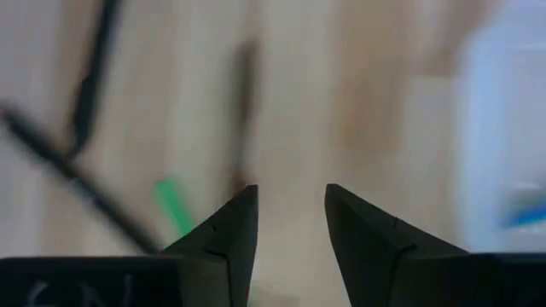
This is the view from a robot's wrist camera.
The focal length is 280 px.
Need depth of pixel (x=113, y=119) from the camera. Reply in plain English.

6.5 inches, roughly.

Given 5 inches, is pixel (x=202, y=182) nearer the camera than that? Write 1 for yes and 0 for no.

0

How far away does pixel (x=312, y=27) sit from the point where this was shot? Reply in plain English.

That's 6.3 inches.

